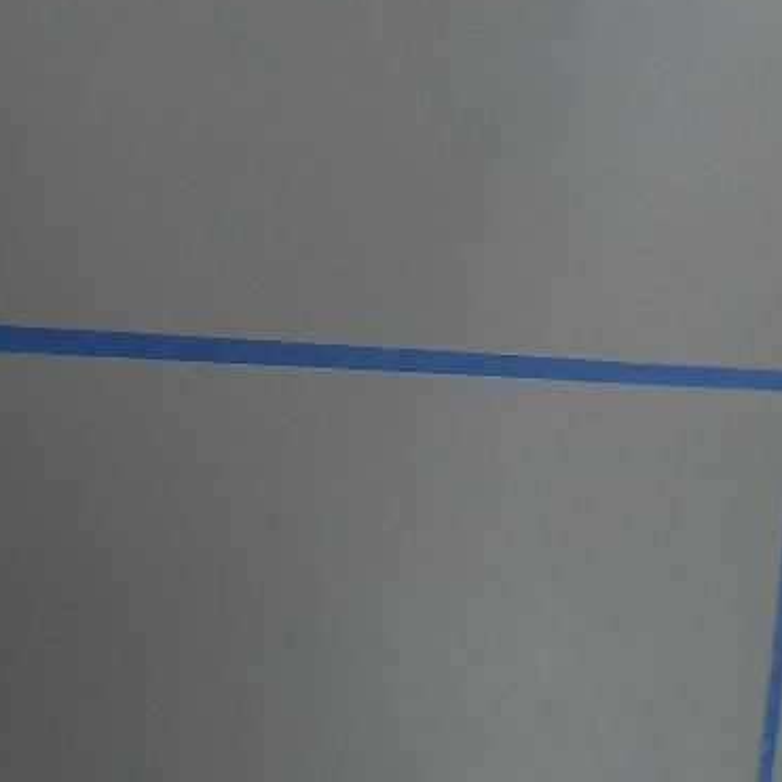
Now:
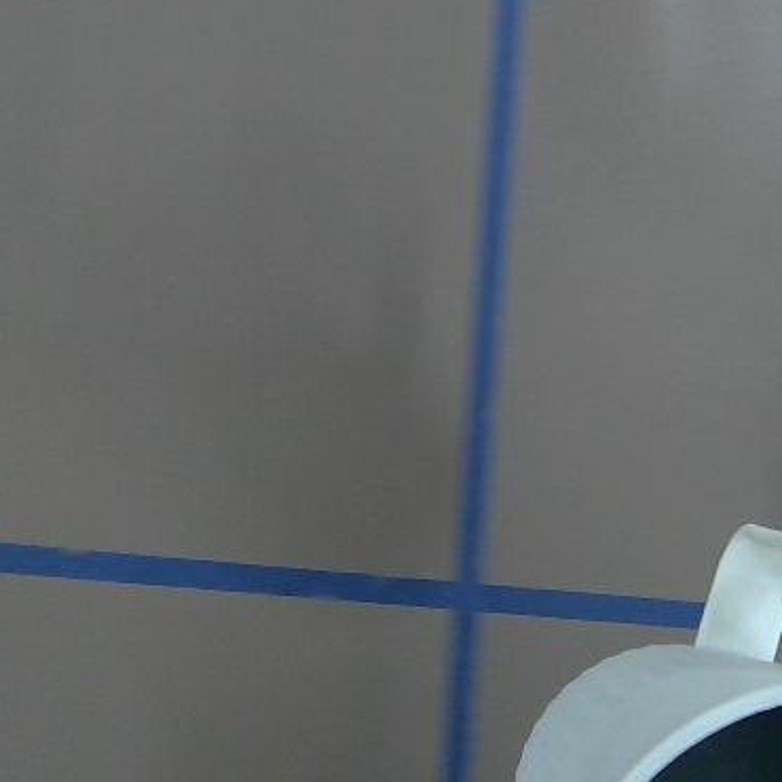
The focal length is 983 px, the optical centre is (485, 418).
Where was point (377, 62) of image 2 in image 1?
out of view
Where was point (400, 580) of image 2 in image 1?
out of view
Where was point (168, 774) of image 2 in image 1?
out of view
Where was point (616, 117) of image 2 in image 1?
out of view
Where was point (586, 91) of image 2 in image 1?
out of view
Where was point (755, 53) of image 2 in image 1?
out of view
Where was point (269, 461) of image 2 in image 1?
out of view
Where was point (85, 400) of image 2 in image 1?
out of view
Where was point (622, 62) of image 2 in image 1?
out of view
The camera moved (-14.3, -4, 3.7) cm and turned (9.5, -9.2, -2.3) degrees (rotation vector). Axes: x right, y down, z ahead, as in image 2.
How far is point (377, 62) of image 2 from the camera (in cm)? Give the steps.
In image 1: out of view, so can't triangulate
Depth ≈ 35.5 cm
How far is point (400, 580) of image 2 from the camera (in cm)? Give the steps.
In image 1: out of view, so can't triangulate
Depth ≈ 34.9 cm
